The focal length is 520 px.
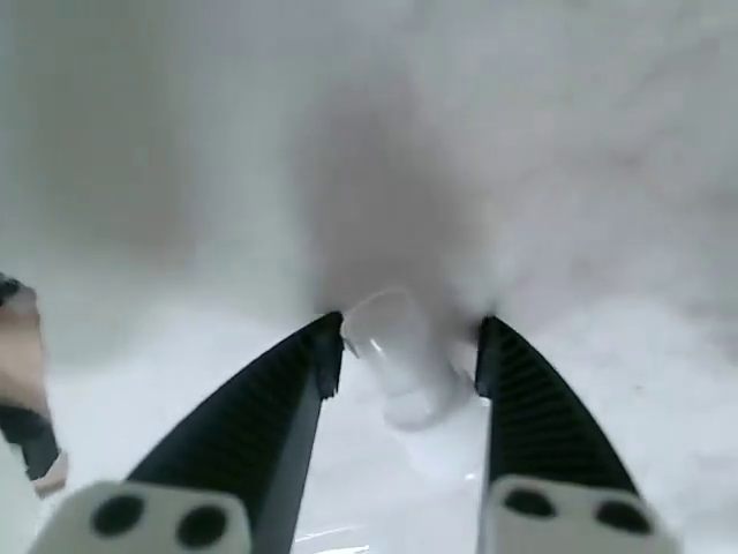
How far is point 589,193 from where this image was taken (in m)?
0.125

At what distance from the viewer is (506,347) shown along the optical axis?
12.1 cm

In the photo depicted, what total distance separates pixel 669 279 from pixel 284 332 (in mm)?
103

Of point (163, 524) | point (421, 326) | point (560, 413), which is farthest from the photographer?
point (421, 326)

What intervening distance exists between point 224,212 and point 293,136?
2.6 cm

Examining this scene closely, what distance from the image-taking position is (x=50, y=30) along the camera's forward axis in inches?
4.25

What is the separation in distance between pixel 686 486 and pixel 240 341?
15.2cm

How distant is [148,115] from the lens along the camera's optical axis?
0.377ft

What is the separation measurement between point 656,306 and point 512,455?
0.251ft

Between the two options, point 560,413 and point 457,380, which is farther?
point 457,380

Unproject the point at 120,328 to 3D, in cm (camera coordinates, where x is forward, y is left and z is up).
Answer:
(14.4, 7.1, -1.4)

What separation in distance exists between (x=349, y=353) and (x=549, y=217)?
64 millimetres

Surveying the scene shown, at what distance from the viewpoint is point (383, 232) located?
130 millimetres

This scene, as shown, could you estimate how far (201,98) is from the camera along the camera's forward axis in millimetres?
114

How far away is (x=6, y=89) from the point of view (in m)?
0.111

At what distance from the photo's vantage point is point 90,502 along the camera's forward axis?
0.074 meters

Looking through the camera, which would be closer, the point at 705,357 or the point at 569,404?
the point at 569,404

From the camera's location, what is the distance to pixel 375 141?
0.392 feet

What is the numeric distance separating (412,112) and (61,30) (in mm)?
75

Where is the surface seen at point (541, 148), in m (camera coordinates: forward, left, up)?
(0.120, -0.037, 0.030)

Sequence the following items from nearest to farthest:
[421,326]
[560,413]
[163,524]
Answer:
[163,524]
[560,413]
[421,326]

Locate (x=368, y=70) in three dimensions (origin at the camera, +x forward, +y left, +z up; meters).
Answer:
(0.112, 0.002, 0.044)

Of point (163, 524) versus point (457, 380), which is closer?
point (163, 524)
